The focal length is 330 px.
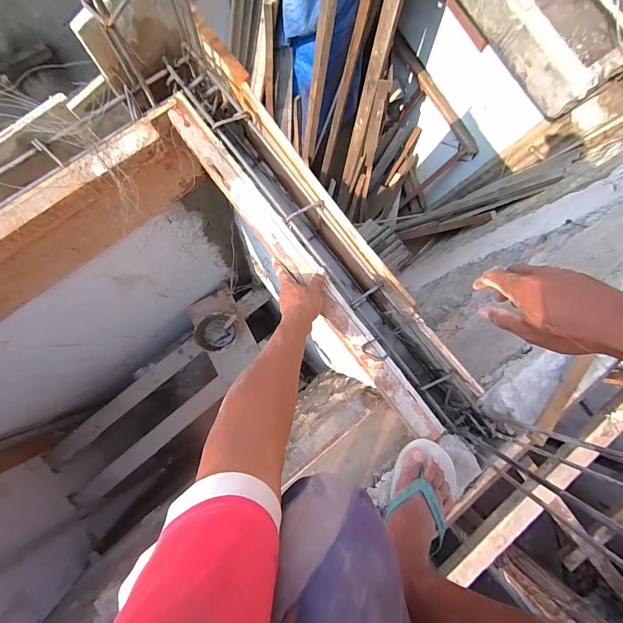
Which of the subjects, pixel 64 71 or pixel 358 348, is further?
pixel 64 71

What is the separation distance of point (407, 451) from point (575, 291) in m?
0.398

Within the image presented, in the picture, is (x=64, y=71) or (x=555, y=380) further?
(x=64, y=71)

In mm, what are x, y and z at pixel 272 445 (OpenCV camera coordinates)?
(-39, 131, 317)

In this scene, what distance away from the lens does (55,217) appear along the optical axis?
60.1 cm

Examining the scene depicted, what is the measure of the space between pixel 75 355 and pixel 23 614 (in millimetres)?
1133

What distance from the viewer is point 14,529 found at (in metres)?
1.542

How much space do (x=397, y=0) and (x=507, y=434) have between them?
102.81 inches

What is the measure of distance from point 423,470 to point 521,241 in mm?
1207

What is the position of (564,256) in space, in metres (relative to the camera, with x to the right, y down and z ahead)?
(0.686, -0.147, 0.944)

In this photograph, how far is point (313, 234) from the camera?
30.02 inches

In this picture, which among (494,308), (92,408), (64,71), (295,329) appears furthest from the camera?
(92,408)

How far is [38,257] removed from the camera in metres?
0.732

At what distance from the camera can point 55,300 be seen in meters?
1.421

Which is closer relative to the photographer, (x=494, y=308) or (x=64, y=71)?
(x=494, y=308)

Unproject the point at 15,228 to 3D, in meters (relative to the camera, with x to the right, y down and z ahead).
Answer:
(-0.521, -0.144, 0.560)

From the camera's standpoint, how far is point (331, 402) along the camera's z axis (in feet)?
4.174

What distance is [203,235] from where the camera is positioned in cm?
130.9

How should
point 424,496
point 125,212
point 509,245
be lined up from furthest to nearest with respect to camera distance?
point 509,245 > point 125,212 > point 424,496

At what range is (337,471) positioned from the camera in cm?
76.2

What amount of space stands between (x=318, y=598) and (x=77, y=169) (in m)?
0.709

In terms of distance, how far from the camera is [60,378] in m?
1.763

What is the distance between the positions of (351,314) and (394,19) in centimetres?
254.4
